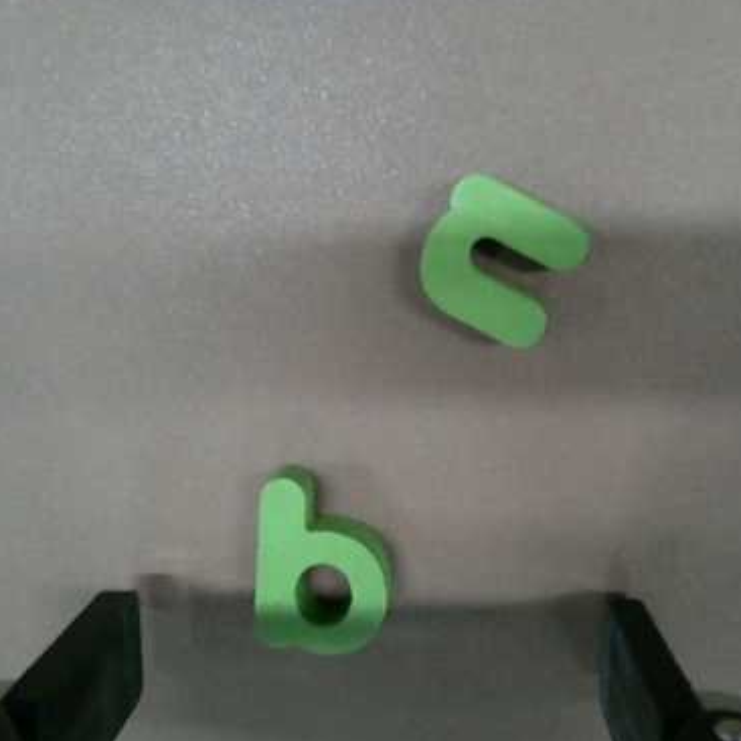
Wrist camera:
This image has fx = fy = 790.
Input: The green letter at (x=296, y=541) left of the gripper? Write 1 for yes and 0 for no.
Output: 1
